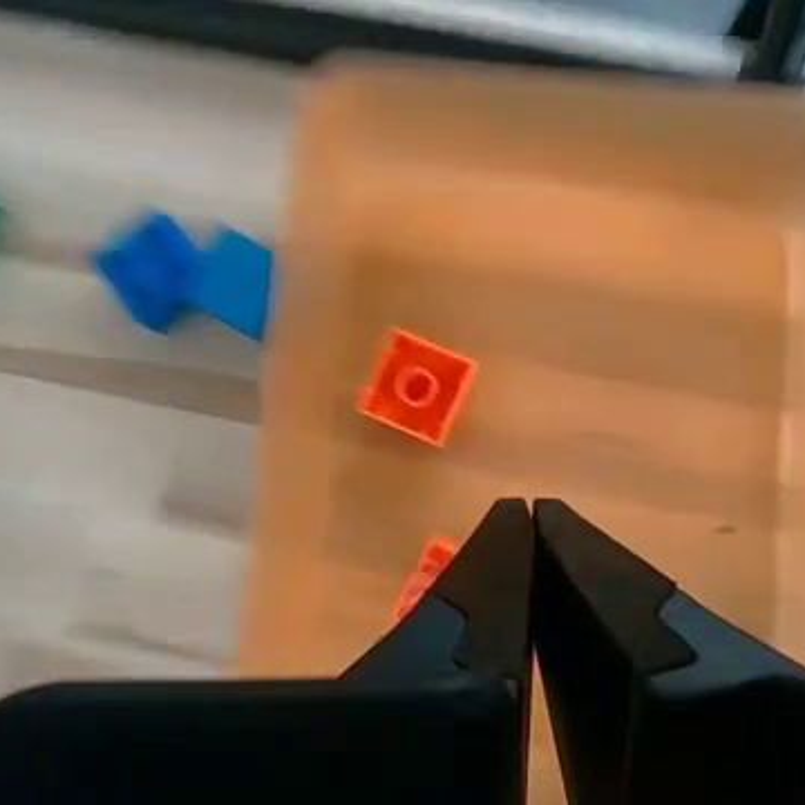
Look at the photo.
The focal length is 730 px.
Prompt: With a barrier placed midway between the small orange cube at (417, 390) and the tiny blue block at (148, 264), which side of it in the image, right or left, would the arm reach to grab the small orange cube at (417, 390)?
Response: right

Prompt: Which side edge of the image is the tiny blue block at (148, 264) not nearer to than the small orange cube at (417, 390), right or left?
Response: right

